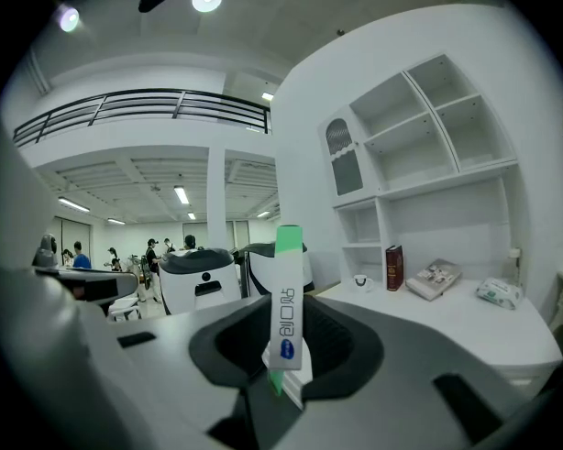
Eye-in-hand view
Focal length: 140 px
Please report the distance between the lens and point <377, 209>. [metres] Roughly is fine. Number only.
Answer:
0.6
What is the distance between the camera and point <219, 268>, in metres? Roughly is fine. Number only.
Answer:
0.9
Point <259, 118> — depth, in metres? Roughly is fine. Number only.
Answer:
2.4
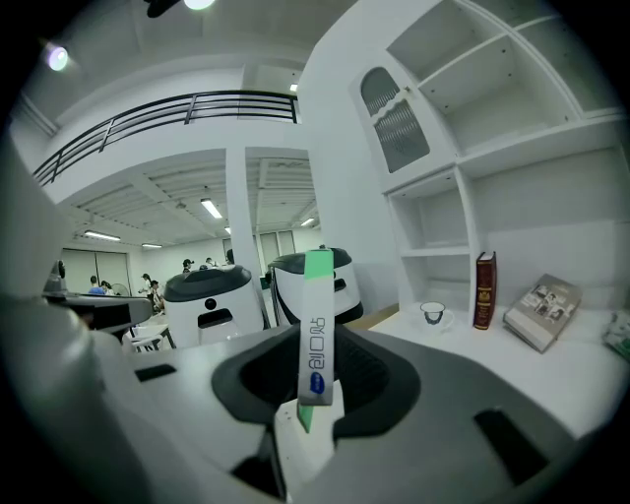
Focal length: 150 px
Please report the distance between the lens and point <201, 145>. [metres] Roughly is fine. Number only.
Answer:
1.2
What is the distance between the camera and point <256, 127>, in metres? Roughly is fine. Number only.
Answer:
1.5
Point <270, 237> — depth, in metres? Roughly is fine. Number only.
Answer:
4.7
